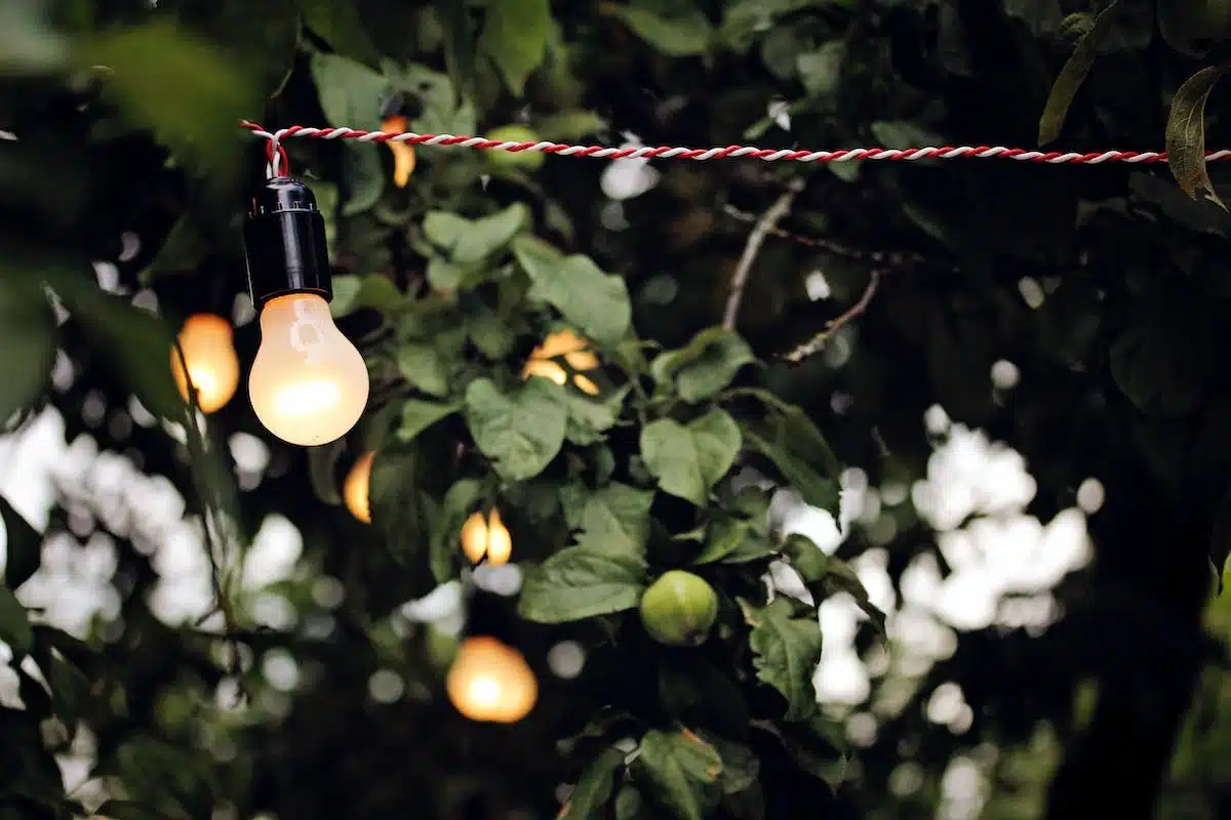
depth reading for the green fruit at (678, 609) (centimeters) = 110.1
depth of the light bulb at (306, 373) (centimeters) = 92.2
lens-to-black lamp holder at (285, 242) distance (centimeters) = 91.8
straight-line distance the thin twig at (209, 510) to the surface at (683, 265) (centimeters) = 81.3
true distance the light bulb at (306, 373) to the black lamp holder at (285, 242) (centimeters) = 6.5
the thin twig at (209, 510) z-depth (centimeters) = 86.5
